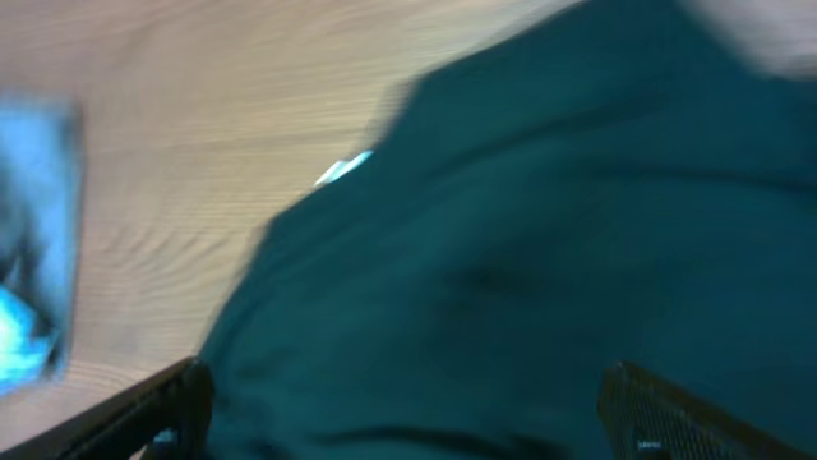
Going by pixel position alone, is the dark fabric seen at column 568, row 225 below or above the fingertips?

The dark fabric seen at column 568, row 225 appears above the fingertips in the photo.

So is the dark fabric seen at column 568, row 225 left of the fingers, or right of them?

Right for the dark fabric seen at column 568, row 225.

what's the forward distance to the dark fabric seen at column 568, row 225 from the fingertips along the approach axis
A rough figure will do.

The dark fabric seen at column 568, row 225 is 186 mm ahead.

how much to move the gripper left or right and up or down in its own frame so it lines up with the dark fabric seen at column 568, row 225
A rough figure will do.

Shift 110 mm right and 44 mm down.

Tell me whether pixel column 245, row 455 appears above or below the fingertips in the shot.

In the shot, pixel column 245, row 455 is below the fingertips.

